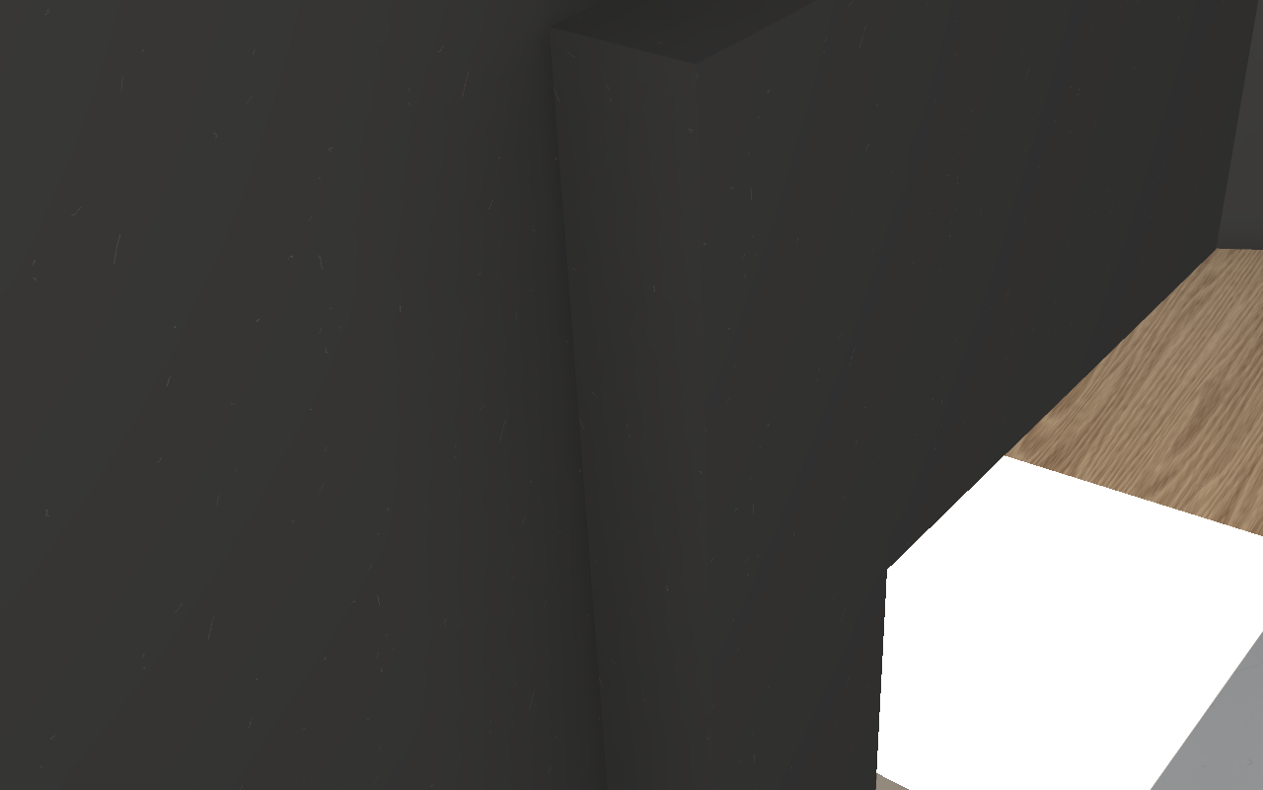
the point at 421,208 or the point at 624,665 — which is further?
the point at 624,665

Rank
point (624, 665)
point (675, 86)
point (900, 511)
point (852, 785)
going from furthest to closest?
point (900, 511)
point (852, 785)
point (624, 665)
point (675, 86)

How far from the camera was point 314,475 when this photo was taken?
21.5cm

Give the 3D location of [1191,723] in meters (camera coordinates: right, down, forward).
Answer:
(0.169, 0.099, 0.490)

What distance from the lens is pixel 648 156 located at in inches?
8.66

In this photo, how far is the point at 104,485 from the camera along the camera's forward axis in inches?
7.40

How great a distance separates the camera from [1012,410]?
0.41 meters

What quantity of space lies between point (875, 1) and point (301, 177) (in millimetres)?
91

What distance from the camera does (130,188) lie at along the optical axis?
0.18m

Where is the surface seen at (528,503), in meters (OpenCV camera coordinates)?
(-0.016, 0.017, 0.255)

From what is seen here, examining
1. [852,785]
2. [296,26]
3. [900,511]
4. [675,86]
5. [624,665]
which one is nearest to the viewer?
[296,26]

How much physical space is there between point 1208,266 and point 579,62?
228.4 cm

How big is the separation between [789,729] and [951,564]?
0.28 m

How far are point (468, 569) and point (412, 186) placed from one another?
65mm

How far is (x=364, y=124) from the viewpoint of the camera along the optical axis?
0.662ft

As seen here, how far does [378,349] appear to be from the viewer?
21.7 cm

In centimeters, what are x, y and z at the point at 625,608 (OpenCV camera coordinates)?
(-0.1, 3.6, 27.1)

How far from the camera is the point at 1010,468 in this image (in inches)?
23.71

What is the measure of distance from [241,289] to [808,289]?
9.2 centimetres

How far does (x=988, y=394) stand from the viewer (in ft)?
1.28

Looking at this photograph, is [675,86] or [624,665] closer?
[675,86]

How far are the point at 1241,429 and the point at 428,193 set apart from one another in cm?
194.8
